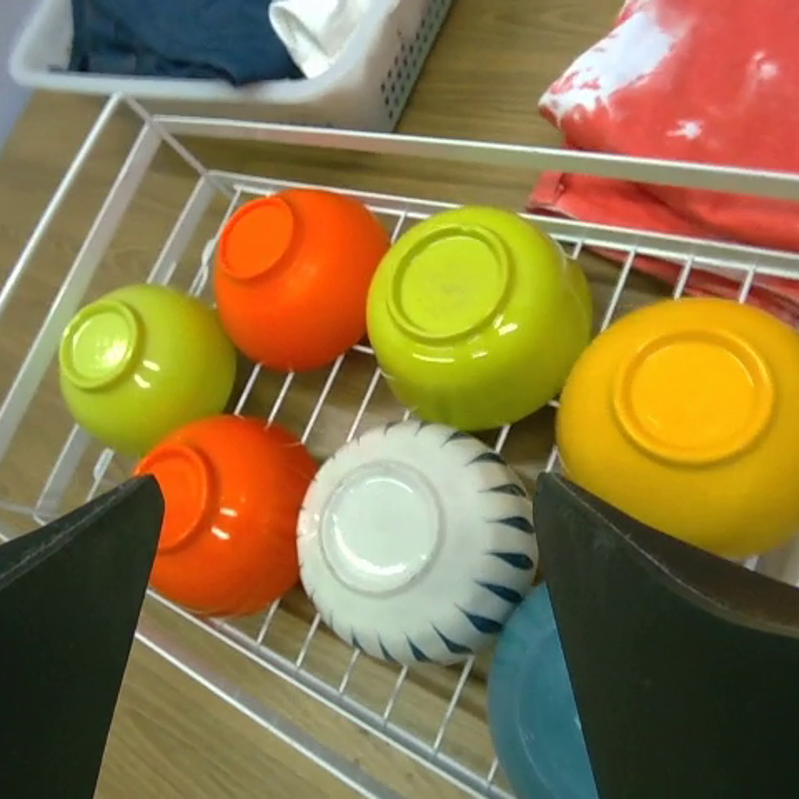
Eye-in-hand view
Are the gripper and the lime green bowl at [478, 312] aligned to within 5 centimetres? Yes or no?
No
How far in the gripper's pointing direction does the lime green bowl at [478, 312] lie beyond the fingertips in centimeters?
13.1 centimetres
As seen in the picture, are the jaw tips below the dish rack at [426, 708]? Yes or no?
No
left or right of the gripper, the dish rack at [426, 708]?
Right
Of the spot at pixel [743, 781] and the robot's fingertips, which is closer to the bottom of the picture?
The spot at pixel [743, 781]
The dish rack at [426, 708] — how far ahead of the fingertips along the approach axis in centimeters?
1.4 centimetres
